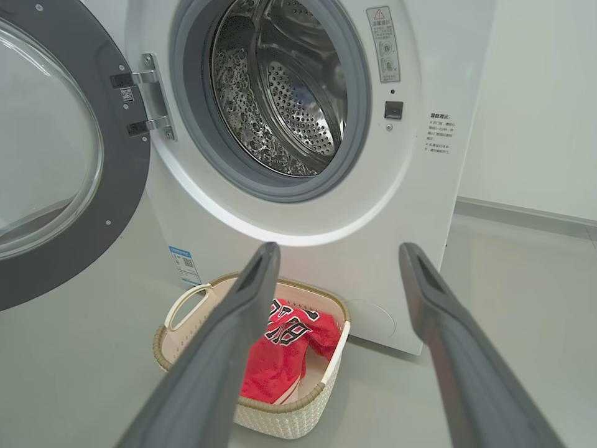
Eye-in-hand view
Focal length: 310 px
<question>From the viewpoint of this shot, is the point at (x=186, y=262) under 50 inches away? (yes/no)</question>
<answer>Yes.</answer>
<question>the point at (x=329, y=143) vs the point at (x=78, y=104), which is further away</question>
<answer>point at (x=329, y=143)</answer>
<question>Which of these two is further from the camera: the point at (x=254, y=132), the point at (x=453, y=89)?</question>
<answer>point at (x=254, y=132)</answer>
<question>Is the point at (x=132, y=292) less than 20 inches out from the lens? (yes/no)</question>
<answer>No.</answer>
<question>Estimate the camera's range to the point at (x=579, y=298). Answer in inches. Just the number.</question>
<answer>25.9</answer>
